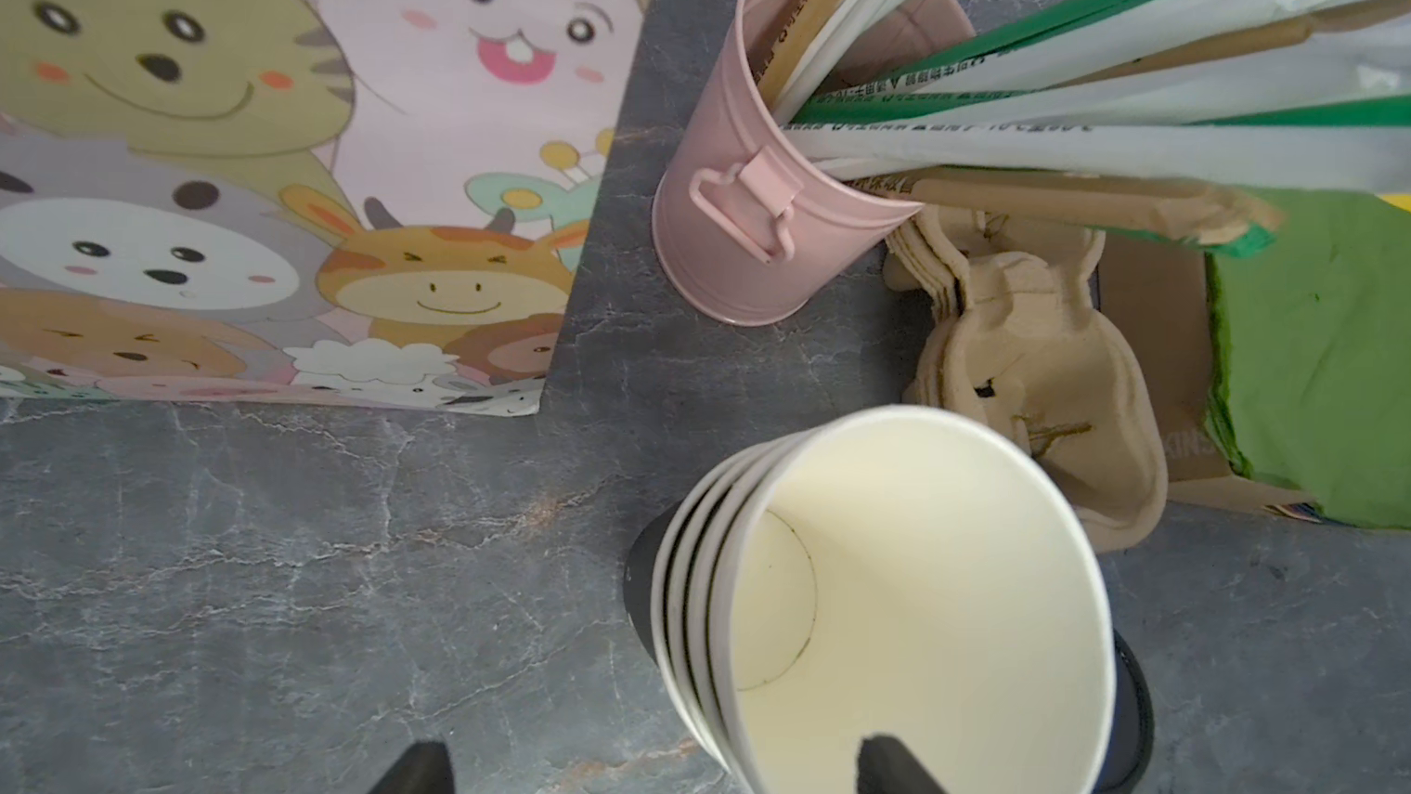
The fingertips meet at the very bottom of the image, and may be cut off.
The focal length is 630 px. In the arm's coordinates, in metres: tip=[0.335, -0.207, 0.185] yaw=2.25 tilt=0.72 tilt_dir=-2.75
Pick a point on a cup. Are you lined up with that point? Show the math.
Cup: pixel (757, 228)
Where the gripper would land if lowered vertically: (531, 651)
Error right in the picture: about 0.069 m
Error up in the picture: about 0.145 m
Picture right, in the arm's axes = (cos(yaw), sin(yaw)) = (cos(2.25), sin(2.25)) = (-0.628, 0.778)
Picture up, in the arm's axes = (-sin(yaw), cos(yaw)) = (-0.778, -0.628)
Move = error right * picture right + error up * picture up = 0.069 * (-0.628, 0.778) + 0.145 * (-0.778, -0.628) = (-0.156, -0.037) m
Goal = tip + move = (0.335, -0.207) + (-0.156, -0.037) = (0.179, -0.244) m
Distance to move = sqrt((-0.156)^2 + (-0.037)^2) = 0.160 m
Lined up (within 0.02 m)? 0.160 >= 0.02, so no
